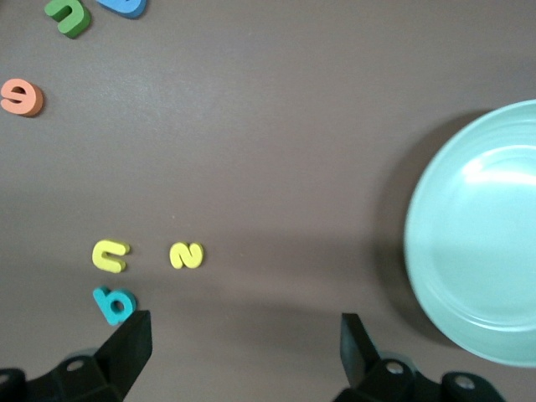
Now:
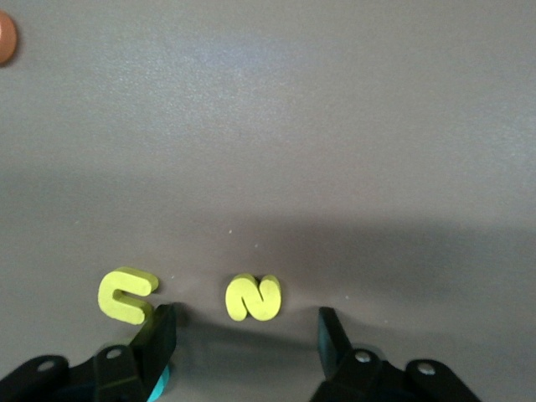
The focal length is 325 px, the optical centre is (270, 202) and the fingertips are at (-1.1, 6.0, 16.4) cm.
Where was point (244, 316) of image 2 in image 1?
[181, 266]
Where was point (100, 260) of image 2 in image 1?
[93, 234]
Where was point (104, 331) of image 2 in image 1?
[94, 278]
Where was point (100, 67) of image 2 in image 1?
[95, 119]
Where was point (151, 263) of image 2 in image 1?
[125, 235]
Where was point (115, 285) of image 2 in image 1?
[103, 249]
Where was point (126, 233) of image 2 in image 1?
[109, 218]
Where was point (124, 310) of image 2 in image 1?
[108, 264]
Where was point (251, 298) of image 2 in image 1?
[185, 254]
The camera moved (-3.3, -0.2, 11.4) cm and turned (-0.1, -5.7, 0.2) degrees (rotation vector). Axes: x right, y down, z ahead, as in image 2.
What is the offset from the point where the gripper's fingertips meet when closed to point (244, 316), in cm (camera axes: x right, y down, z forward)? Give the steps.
Same point in image 1: (181, 266)
Lens distortion: small
Corrected for the turn = (181, 266) rotated by (0.1, 5.7, -0.2) degrees = (215, 264)
Parallax in y = 264 − 316 = -52 px
Pixels from centre = 264 − 202 = 62 px
Depth = (focal length × move down − pixels from centre × move ahead) ÷ parallax = (325 × (-0.2) − 62 × 11.4) ÷ (-52) = (-65 − 706.8) ÷ (-52) = -771.8 ÷ (-52) = 14.8 cm
Right of the camera = (x − centre x) × depth ÷ focal length = (244 − 270) × 14.8 ÷ 325 = -1.2 cm
Down from the camera = (y − centre y) × depth ÷ focal length = (316 − 202) × 14.8 ÷ 325 = 5.2 cm
Offset = (right, down, depth) − fingertips = (-1.2, 5.2, 14.8) − (-1.1, 6.0, 16.4) = (-0.1, -0.8, -1.6) cm
Would closing now pinch that exact spot? yes
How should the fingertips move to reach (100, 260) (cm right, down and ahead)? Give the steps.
Same point in image 1: (93, 234)
Lens distortion: small
Corrected for the turn = (93, 234) rotated by (0.1, 5.7, -0.2) degrees = (133, 232)
Parallax in x = 133 − 100 = 33 px
Pixels from centre = 133 − 270 = -137 px
Depth = (focal length × move right − pixels from centre × move ahead) ÷ parallax = (325 × (-3.3) − (-137) × 11.4) ÷ 33 = (-1072.5 − (-1561.8)) ÷ 33 = 489.3 ÷ 33 = 14.8 cm
Right of the camera = (x − centre x) × depth ÷ focal length = (100 − 270) × 14.8 ÷ 325 = -7.7 cm
Down from the camera = (y − centre y) × depth ÷ focal length = (260 − 202) × 14.8 ÷ 325 = 2.6 cm
Offset = (right, down, depth) − fingertips = (-7.7, 2.6, 14.8) − (-1.1, 6.0, 16.4) = (-6.6, -3.4, -1.6) cm
Would closing now pinch that exact spot? no
